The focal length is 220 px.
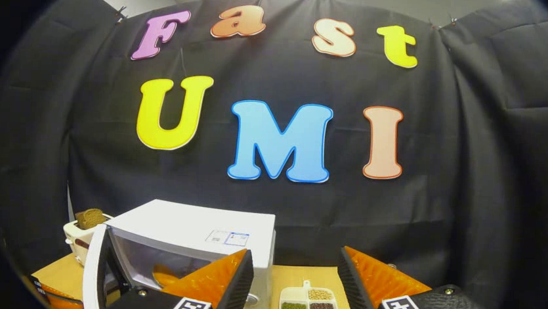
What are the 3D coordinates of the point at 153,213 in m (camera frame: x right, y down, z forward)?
(-0.314, 0.167, 0.455)

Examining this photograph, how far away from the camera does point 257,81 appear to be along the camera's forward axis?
67.2cm

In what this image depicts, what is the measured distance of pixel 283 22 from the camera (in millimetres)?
678

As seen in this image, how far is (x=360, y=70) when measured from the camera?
669mm

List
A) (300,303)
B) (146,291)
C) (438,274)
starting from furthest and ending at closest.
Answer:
(438,274) → (300,303) → (146,291)

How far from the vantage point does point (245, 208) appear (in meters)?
0.666

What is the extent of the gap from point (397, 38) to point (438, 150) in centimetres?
58.1

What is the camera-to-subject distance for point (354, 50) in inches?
26.48

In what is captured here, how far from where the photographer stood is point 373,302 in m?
0.064

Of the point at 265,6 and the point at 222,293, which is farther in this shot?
the point at 265,6

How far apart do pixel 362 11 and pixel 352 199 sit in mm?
937

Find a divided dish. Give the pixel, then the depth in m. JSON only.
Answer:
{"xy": [308, 304], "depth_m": 0.407}

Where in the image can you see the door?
(96, 274)

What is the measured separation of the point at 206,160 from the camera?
0.671 m

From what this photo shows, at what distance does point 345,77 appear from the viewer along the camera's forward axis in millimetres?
670

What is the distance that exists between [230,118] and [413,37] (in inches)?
35.60

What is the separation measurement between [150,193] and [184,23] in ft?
2.635

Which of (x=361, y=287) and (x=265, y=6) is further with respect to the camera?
(x=265, y=6)

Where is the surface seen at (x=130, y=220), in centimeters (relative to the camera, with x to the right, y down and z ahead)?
(-34.4, 16.8, 38.5)
